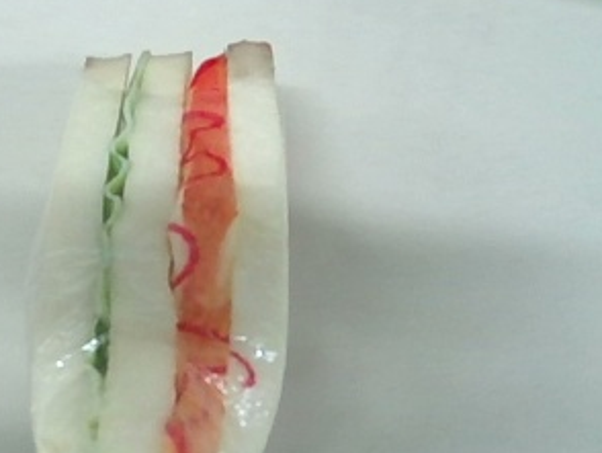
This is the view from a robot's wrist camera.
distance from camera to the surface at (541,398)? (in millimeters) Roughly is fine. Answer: Approx. 272 millimetres.
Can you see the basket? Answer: Nope.
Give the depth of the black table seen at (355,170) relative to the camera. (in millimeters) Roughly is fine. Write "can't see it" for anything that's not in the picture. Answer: can't see it
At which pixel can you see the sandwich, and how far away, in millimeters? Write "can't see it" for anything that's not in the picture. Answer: (162,308), 135 millimetres
